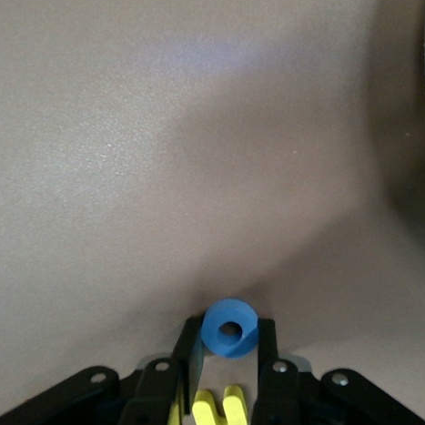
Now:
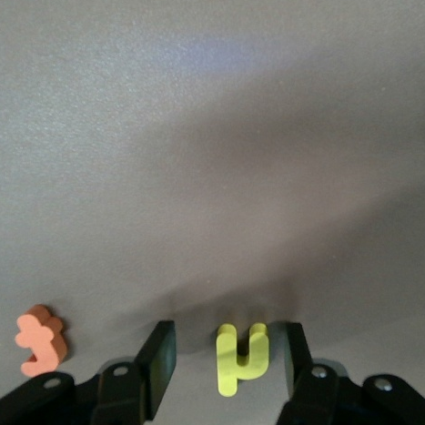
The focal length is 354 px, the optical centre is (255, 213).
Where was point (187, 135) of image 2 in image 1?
[125, 229]
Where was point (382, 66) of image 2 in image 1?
[289, 132]
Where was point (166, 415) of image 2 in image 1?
out of view
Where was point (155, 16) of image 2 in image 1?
[71, 134]
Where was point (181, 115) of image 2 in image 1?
[115, 213]
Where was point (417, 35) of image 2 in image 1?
[315, 97]
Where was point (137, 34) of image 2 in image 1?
[60, 151]
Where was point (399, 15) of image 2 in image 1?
[294, 83]
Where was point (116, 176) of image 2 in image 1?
[71, 276]
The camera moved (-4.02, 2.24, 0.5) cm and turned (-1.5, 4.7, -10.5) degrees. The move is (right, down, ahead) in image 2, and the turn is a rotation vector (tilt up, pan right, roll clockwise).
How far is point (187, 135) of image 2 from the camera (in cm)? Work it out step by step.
Same point in image 1: (125, 229)
Lens distortion: small
With the camera's turn undone = (125, 229) rotated by (1.5, -4.7, 10.5) degrees = (91, 193)
Parallax in x = 91 - 187 = -96 px
Pixels from centre = 91 - 255 = -164 px
Depth = (focal length * move right - pixels from centre * move ahead) / parallax = (354 * (-4.02) - (-164) * 0.5) / (-96) = (-1423.08 - (-82)) / (-96) = -1341.08 / (-96) = 14.0 cm
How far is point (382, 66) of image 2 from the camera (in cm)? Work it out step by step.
Same point in image 1: (289, 132)
Lens distortion: small
With the camera's turn undone = (289, 132) rotated by (1.5, -4.7, 10.5) degrees = (275, 128)
Parallax in x = 275 - 382 = -107 px
Pixels from centre = 275 - 255 = 20 px
Depth = (focal length * move right - pixels from centre * move ahead) / parallax = (354 * (-4.02) - 20 * 0.5) / (-107) = (-1423.08 - 10) / (-107) = -1433.08 / (-107) = 13.4 cm
